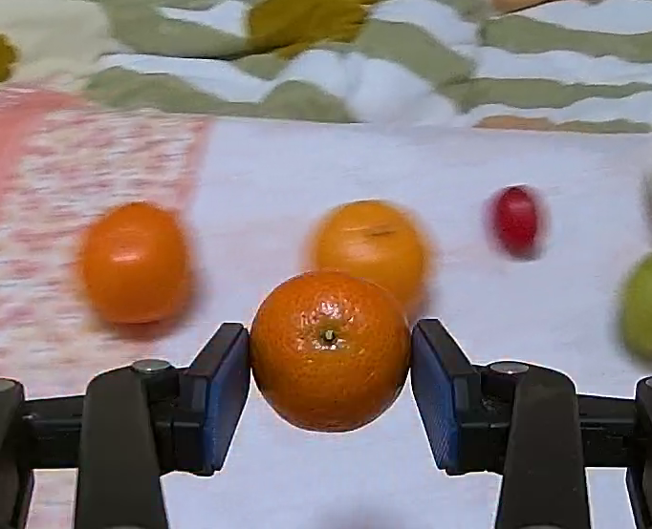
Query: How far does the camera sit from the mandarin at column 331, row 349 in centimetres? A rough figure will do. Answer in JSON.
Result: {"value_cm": 14}
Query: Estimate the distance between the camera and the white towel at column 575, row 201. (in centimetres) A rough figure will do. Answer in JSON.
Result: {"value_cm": 39}
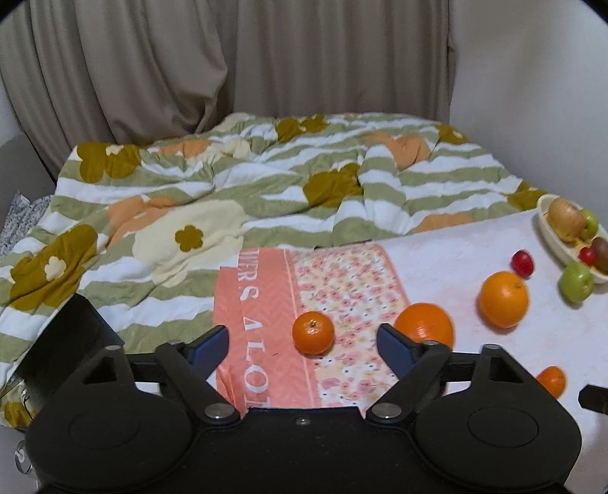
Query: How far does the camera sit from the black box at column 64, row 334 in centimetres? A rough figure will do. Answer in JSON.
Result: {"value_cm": 45}
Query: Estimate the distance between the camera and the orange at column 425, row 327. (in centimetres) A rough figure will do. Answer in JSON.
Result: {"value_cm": 21}
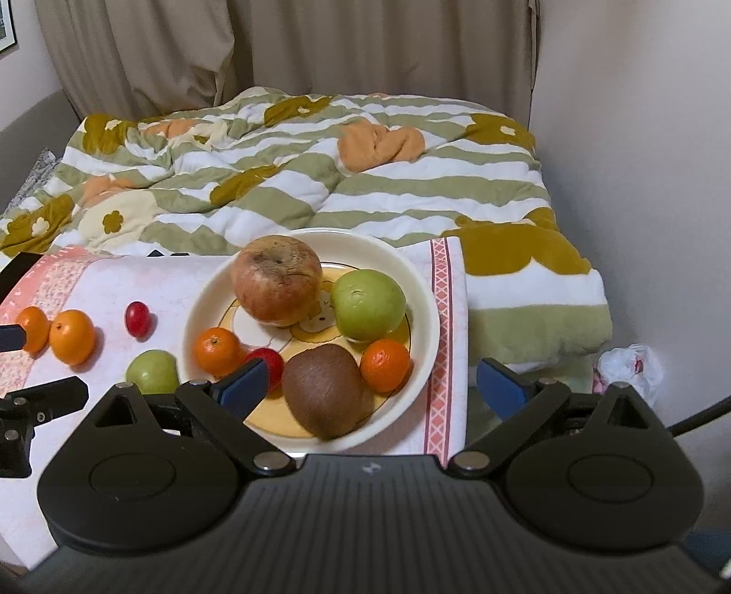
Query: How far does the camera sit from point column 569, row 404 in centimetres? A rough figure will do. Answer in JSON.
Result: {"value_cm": 8}
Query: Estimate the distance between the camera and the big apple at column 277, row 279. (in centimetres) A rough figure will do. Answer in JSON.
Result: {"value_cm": 23}
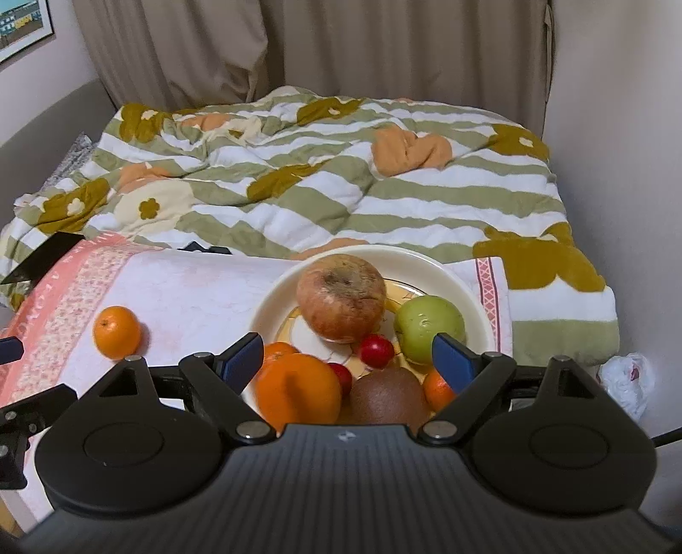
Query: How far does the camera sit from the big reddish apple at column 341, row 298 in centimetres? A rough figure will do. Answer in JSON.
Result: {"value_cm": 23}
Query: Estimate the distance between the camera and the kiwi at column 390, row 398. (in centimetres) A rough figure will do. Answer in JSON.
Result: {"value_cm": 19}
